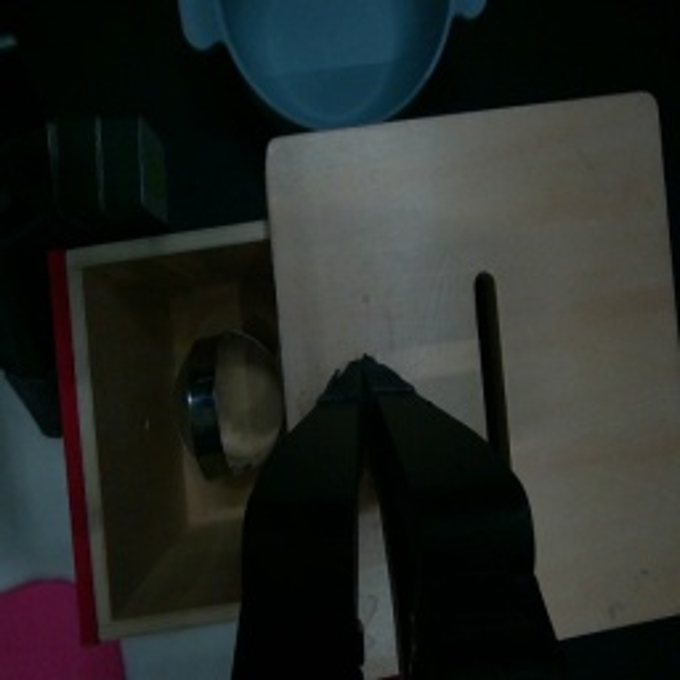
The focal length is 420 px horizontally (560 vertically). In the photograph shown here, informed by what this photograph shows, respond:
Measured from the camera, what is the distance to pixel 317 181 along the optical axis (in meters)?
0.133

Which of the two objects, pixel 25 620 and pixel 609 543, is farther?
pixel 25 620

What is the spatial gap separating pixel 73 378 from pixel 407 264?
120 mm

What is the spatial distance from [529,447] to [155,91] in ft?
0.746

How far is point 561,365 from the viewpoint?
0.456 ft

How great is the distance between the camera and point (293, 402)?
0.429 feet

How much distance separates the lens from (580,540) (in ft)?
0.456

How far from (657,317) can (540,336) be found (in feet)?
0.139

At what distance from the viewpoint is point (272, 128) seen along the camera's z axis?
0.232 metres

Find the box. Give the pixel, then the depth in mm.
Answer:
(561, 266), 139 mm

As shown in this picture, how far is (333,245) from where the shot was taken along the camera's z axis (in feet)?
0.437

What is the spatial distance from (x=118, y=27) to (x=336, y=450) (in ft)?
0.767

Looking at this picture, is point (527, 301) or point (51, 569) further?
point (51, 569)

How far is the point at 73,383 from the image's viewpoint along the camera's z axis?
0.477ft

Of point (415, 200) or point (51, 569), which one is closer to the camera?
point (415, 200)

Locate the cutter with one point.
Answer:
(235, 399)

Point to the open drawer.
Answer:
(160, 545)

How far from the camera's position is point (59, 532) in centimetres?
22.7

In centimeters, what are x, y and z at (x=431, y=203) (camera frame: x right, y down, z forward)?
(3.1, -3.4, 13.5)

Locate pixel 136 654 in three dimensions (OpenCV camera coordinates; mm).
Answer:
(-112, 132, 231)
